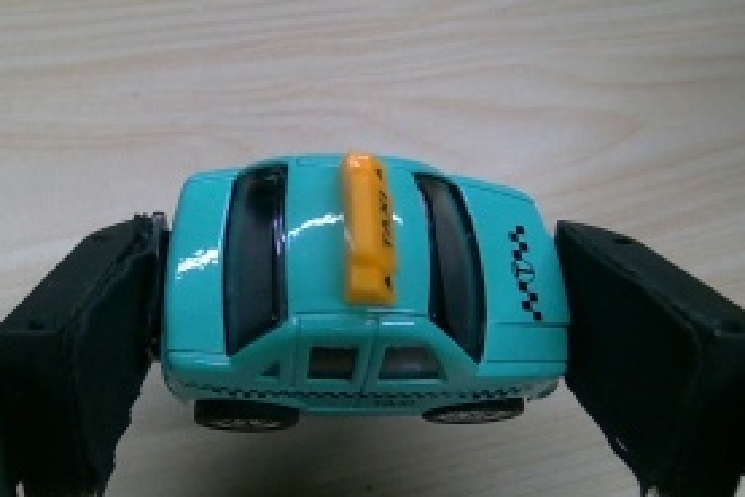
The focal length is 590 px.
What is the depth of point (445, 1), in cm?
19.9
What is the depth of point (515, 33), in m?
0.193
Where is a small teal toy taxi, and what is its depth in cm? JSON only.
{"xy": [361, 294], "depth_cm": 7.0}
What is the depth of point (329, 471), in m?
0.126
